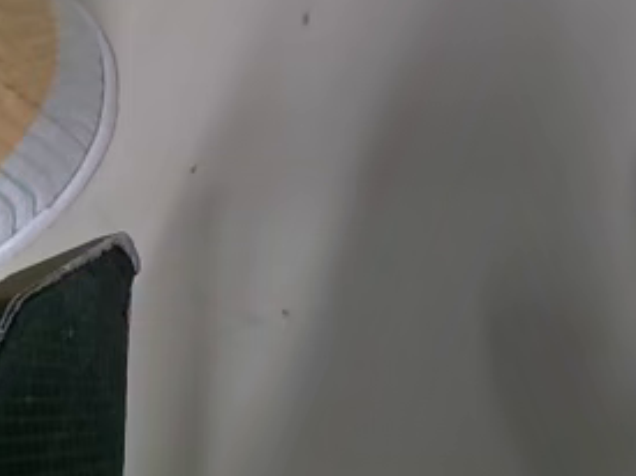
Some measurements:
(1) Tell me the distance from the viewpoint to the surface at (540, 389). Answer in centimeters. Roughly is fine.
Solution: 13cm.
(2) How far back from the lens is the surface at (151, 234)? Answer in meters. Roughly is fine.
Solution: 0.15m.
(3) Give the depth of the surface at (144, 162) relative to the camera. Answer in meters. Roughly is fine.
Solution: 0.15m.
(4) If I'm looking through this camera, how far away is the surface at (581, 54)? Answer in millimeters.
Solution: 147mm.
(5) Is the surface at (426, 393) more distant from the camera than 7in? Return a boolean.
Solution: False
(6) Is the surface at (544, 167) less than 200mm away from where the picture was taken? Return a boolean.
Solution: True
